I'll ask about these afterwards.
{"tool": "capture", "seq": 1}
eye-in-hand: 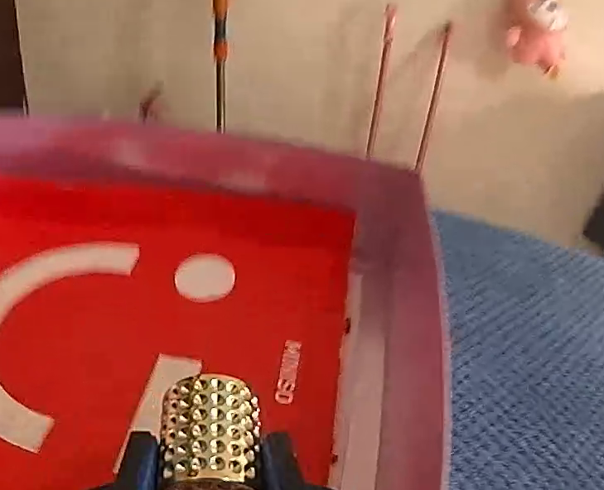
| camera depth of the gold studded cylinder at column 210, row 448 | 105 mm |
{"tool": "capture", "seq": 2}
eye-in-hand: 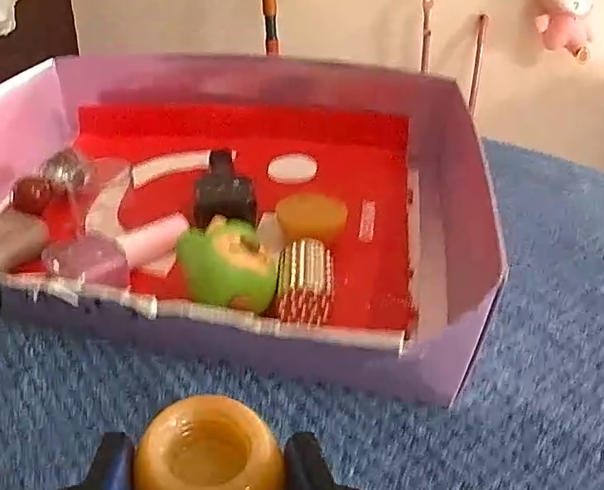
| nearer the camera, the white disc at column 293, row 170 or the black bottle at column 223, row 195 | the black bottle |
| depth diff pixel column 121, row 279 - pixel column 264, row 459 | 122 mm |
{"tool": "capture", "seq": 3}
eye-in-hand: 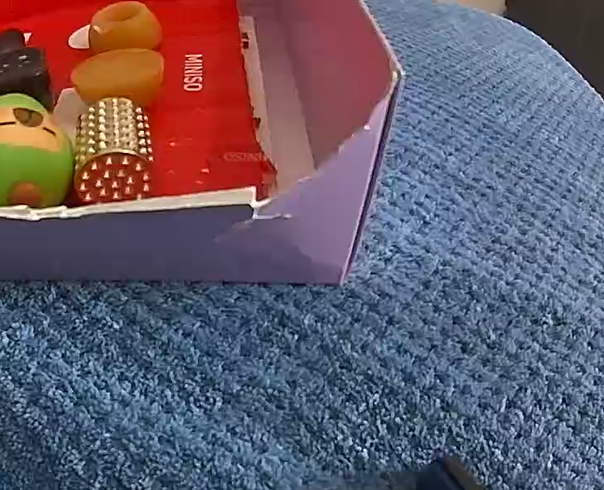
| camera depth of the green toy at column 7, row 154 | 126 mm |
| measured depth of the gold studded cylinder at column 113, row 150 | 142 mm |
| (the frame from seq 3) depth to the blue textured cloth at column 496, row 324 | 147 mm |
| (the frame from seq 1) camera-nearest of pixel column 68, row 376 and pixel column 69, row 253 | pixel column 68, row 376 |
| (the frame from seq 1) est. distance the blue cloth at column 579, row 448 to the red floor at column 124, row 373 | 236 mm |
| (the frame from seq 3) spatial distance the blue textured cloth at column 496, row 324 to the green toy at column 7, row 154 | 153 mm |
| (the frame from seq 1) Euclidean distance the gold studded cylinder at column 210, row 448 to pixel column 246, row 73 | 1339 mm |
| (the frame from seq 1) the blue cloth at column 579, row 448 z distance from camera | 224 mm |
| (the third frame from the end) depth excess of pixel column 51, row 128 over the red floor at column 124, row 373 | 59 mm |
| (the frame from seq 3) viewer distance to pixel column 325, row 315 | 140 mm |
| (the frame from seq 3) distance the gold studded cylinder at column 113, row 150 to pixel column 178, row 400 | 76 mm |
